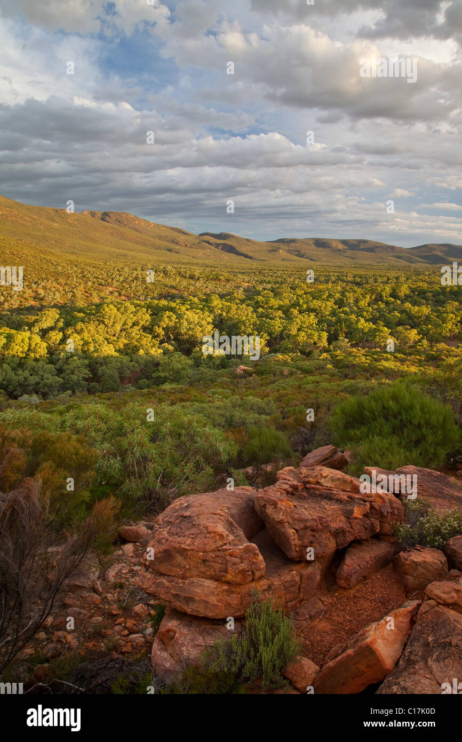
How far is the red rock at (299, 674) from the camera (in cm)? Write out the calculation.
Edges: (287, 664), (313, 685)
Real span ≈ 26.5 cm
Apparent span = √((313 - 287)² + (685 - 664)²) = 33 px
Focal length ≈ 390 px
Distance = focal length × real span / apparent span = 390 × 26.5 / 33 = 313.2 cm
